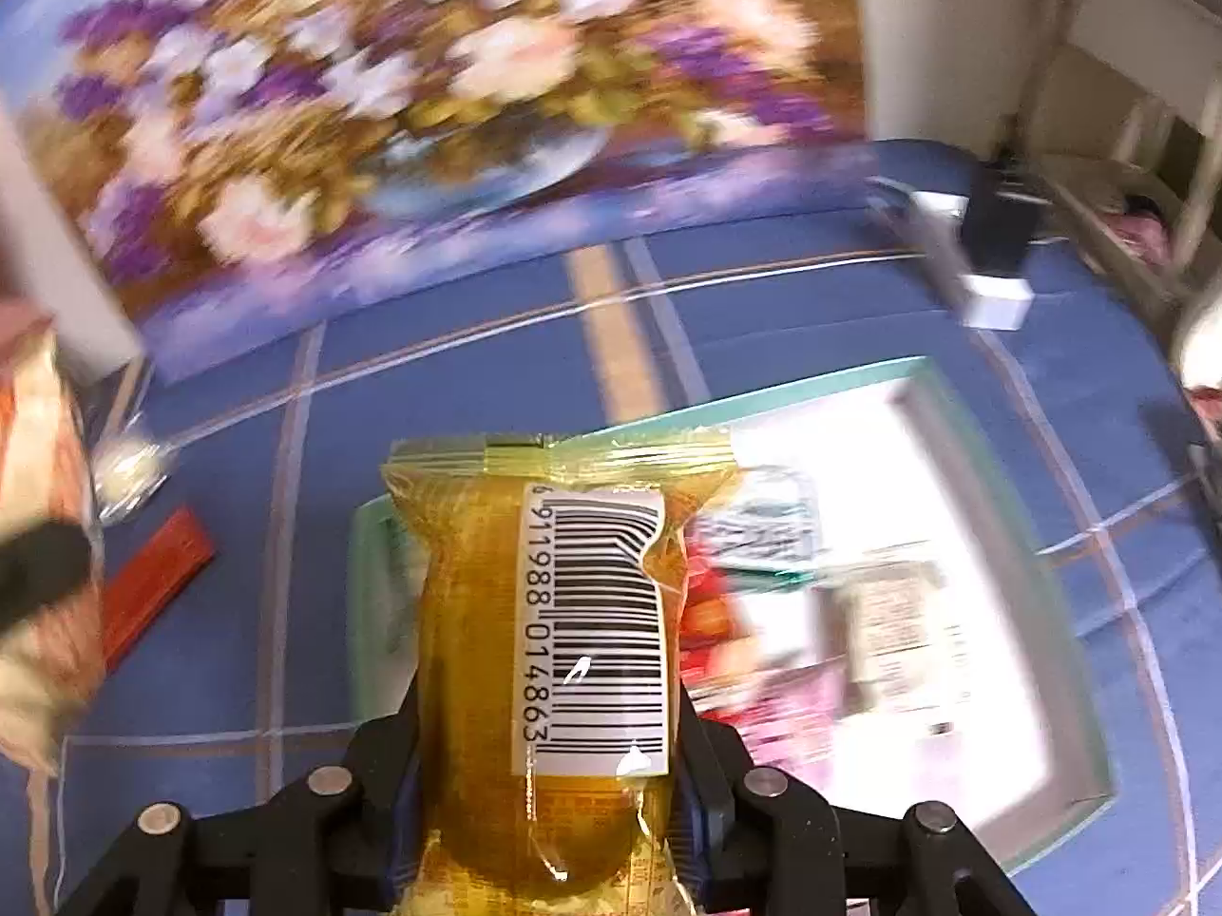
Please say whether the barcode is narrow enough for gripper fingers that open to 0.041 metres. Yes or no?
yes
Looking at the frame, which way is the yellow packet from the flower painting, up or down?
down
Benchmarked against the flower painting, is the barcode farther or closer from the viewer's standpoint?
closer
The yellow packet is fixed in place. Closer to the camera or farther from it: which way does the flower painting have to go to reach it?
closer
